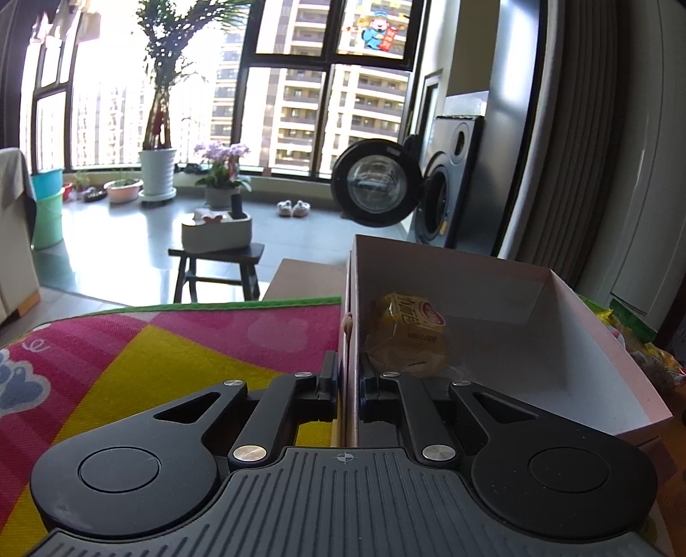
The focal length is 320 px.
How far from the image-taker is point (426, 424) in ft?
0.223

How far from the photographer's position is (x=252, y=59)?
2.033 metres

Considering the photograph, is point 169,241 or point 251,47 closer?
point 169,241

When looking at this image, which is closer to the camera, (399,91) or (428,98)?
(428,98)

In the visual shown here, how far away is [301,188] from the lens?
8.162 ft

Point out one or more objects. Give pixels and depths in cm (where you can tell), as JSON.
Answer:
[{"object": "pink cardboard box", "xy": [600, 356], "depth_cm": 16.7}, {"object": "colourful play mat", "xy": [129, 356], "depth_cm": 16.4}, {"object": "green bucket", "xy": [47, 206]}, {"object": "white tray", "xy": [217, 234], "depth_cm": 97.3}, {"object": "yellow wrapped bun", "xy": [407, 339], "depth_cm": 18.8}]

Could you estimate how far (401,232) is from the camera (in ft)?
7.059

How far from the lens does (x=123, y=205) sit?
2021mm

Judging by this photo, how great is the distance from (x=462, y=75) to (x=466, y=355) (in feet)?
5.775

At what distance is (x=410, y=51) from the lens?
1.912m

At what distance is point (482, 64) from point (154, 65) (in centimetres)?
226.1

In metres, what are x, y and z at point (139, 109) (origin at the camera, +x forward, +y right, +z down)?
(2.115, -1.815, -1.537)

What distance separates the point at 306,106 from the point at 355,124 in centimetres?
41.1

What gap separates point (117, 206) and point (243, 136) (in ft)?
3.881

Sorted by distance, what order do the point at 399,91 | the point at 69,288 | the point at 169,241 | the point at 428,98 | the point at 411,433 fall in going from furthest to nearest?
the point at 399,91
the point at 428,98
the point at 169,241
the point at 69,288
the point at 411,433

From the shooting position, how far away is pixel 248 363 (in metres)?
0.201

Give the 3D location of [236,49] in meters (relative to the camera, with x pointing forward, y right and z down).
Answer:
(1.968, -0.862, -1.874)

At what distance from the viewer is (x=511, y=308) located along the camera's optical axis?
26.4cm
